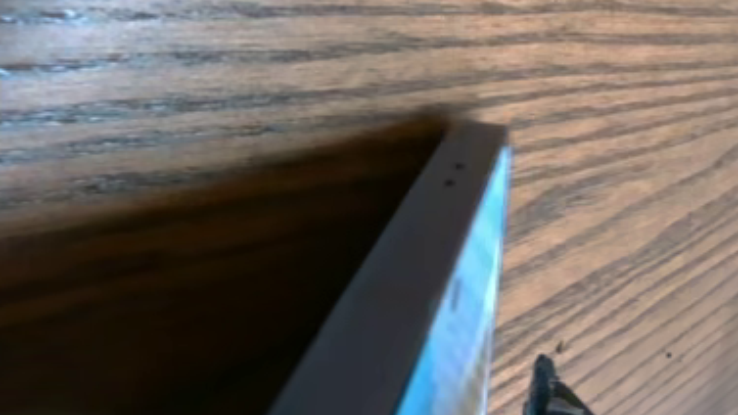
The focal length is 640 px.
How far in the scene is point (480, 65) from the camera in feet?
0.293

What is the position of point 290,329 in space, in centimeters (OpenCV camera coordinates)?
(-1.0, 1.7, 8.9)

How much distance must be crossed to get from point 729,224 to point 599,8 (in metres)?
0.095

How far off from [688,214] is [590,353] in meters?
0.041

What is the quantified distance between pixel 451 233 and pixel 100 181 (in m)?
0.037

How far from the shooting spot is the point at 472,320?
0.073 meters

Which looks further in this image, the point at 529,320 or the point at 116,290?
the point at 529,320

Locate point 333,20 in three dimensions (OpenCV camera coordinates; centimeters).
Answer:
(-0.4, -2.2, 7.4)

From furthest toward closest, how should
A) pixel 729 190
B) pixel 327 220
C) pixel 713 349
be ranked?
pixel 713 349, pixel 729 190, pixel 327 220

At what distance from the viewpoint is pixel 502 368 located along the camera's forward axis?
124mm

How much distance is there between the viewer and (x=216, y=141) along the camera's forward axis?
0.072 metres

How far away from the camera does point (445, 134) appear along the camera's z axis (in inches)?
3.56

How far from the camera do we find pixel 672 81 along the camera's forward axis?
0.119 metres

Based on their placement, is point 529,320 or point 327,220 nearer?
point 327,220

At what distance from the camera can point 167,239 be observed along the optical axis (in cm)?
7.3

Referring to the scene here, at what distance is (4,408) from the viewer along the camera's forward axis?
0.233 ft

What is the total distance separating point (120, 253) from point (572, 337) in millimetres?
99

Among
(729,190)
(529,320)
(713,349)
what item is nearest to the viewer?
(529,320)

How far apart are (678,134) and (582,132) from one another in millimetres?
34

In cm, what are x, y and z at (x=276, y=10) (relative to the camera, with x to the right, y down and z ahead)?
(-1.0, -2.1, 7.0)

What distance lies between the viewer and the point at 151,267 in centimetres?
7.4

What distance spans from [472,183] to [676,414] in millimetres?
160

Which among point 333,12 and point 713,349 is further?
point 713,349
